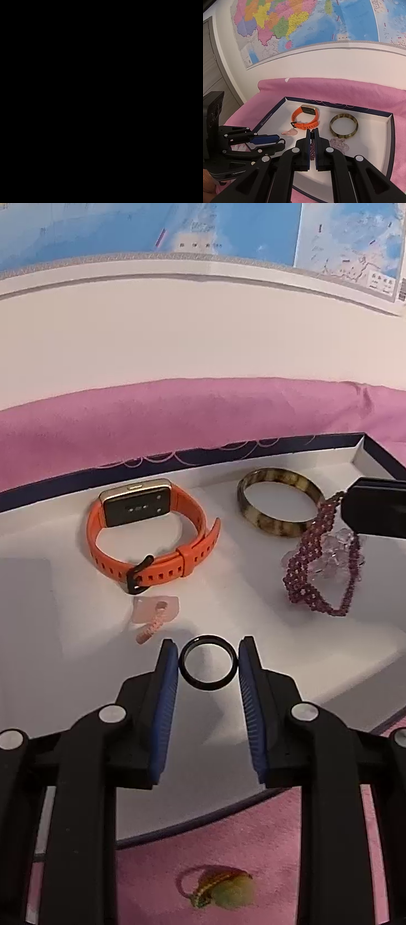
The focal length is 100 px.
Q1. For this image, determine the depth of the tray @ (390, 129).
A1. Approximately 12.1 centimetres.

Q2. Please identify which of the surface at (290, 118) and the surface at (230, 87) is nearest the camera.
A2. The closer one is the surface at (290, 118).

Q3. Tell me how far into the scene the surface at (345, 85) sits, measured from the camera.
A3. Roughly 25.1 centimetres.

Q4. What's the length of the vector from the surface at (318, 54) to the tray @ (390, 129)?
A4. Best guess: 26.9 centimetres.

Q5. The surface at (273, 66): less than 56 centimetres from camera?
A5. yes

